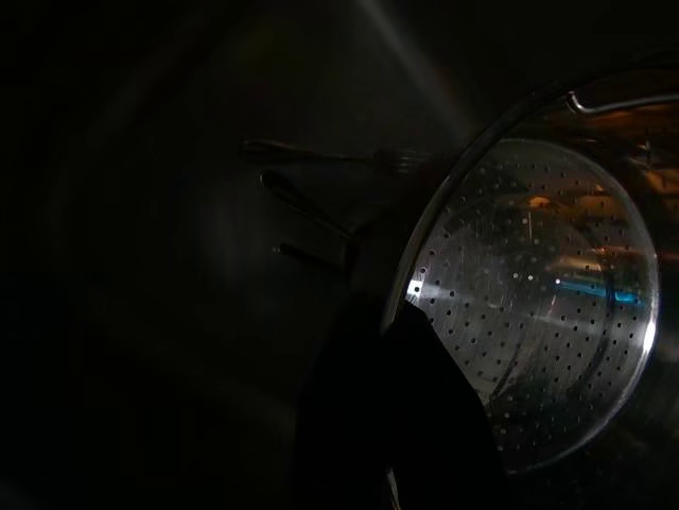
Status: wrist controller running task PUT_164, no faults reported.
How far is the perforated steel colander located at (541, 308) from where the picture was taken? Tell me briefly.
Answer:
The perforated steel colander located at (541, 308) sits about 178 mm away.
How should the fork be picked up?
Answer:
Grip it by the handle rather than by the tines.
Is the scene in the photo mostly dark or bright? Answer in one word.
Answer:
Dark
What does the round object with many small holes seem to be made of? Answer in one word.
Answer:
Metal
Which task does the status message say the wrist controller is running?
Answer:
The wrist controller is running task PUT_164.
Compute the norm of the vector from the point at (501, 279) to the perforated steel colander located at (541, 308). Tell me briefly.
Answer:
Straight line: 23 mm.
